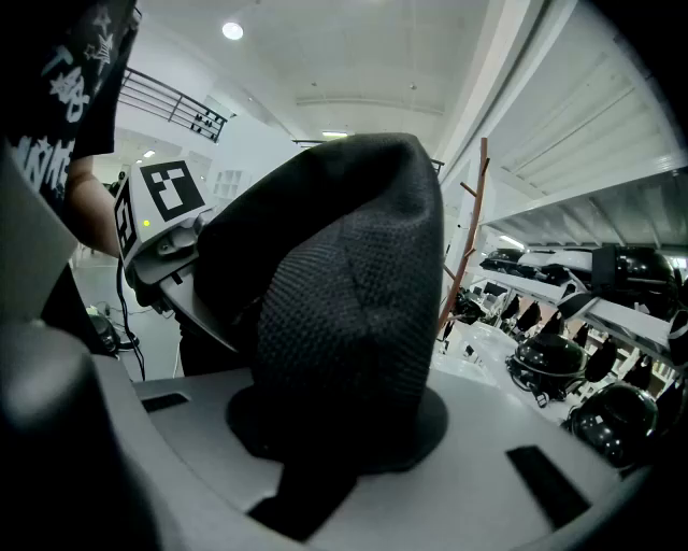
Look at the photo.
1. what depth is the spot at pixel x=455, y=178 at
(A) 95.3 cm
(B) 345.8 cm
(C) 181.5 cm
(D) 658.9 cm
C
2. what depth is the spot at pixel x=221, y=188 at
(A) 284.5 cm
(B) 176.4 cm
A
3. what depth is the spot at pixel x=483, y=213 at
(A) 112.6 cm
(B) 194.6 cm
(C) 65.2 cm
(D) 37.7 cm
A
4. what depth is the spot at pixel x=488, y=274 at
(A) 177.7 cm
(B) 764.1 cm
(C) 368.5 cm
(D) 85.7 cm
D
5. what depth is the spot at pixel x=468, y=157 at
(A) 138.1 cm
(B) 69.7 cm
A
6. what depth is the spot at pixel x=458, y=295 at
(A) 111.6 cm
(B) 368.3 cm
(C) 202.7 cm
A
